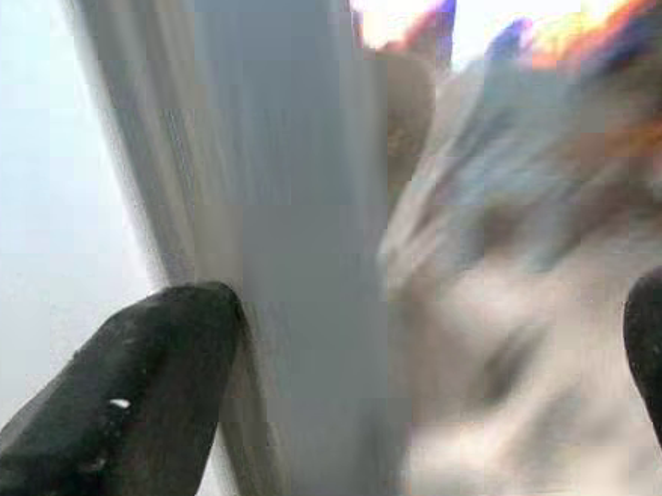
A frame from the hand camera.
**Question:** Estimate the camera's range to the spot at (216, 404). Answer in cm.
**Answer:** I'd say 9.0 cm.

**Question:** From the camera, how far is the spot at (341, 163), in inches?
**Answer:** 3.6 in from the camera.

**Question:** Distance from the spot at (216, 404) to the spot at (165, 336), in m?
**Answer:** Roughly 0.016 m.

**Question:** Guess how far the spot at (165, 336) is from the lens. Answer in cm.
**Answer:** It's 7.9 cm away.

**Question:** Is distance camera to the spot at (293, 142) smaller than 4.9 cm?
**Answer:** No

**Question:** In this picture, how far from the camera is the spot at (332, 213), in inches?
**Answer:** The depth is 3.8 in.

